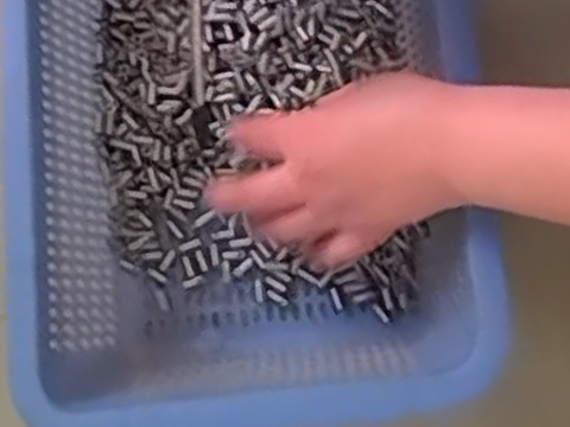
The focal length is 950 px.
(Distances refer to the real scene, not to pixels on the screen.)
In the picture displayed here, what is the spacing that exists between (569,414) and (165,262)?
24.1 centimetres

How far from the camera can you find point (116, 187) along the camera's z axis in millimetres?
533

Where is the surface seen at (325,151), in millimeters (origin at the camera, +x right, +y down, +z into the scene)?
(19, -29, 437)

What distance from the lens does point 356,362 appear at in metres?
0.48

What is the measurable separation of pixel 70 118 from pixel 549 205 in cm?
26.5

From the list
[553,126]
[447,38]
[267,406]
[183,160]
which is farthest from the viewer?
[183,160]

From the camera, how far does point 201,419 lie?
0.44 meters

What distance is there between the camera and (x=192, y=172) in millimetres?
540

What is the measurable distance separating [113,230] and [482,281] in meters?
0.21

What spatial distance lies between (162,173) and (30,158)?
8.8 cm

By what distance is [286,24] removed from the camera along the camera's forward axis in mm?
528

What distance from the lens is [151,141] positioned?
53.0 centimetres

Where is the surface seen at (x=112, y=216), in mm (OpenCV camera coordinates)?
(-95, 1, 537)

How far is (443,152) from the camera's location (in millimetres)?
407

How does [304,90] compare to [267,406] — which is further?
[304,90]

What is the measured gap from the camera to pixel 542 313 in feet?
1.77

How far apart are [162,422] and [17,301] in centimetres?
8.7

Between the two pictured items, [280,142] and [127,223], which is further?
[127,223]

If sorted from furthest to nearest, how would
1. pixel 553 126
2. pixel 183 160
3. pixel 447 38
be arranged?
pixel 183 160, pixel 447 38, pixel 553 126

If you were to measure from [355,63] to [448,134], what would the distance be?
0.13 meters

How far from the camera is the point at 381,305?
534mm

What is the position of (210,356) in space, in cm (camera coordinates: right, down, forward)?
(-3.9, 7.6, 52.4)
